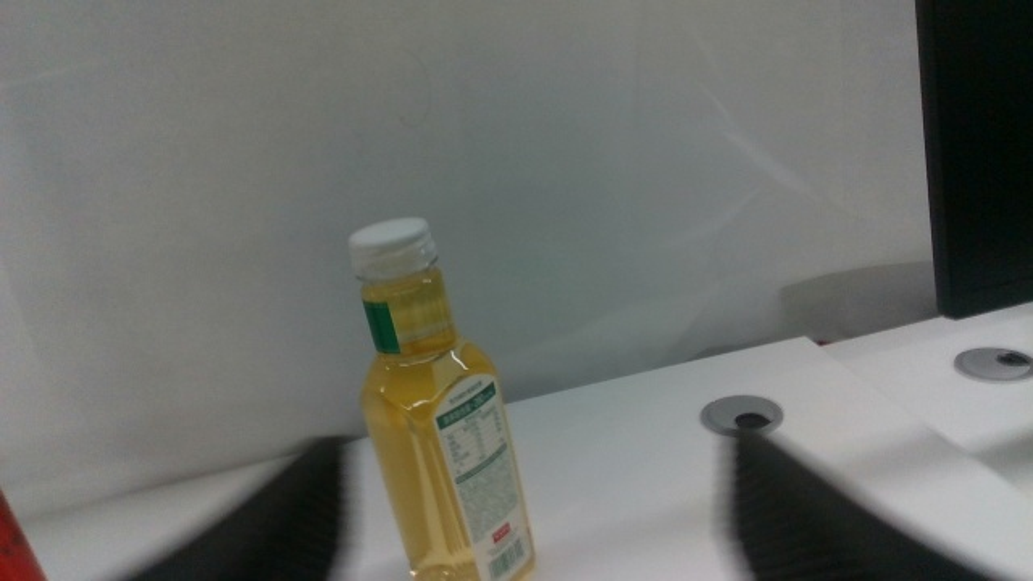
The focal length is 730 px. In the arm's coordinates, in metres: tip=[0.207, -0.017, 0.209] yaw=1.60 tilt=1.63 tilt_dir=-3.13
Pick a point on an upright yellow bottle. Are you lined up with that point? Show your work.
Upright yellow bottle: pixel (439, 443)
Spot straight below the gripper: below the image
Error right in the image ~ -0.058 m
Error up in the image ~ 0.207 m
Image right, in the arm's axes = (cos(yaw), sin(yaw)) = (cos(1.60), sin(1.60)) = (-0.029, 1.000)
Image up, in the arm's axes = (-sin(yaw), cos(yaw)) = (-1.000, -0.029)
Move = error right * image right + error up * image up = -0.058 * (-0.029, 1.000) + 0.207 * (-1.000, -0.029) = (-0.205, -0.064) m
Target = tip + move = (0.207, -0.017) + (-0.205, -0.064) = (0.002, -0.081) m
Length of the move = sqrt((-0.205)**2 + (-0.064)**2) = 0.215 m
Lined up (within 0.02 m)? 0.215 >= 0.02, so no
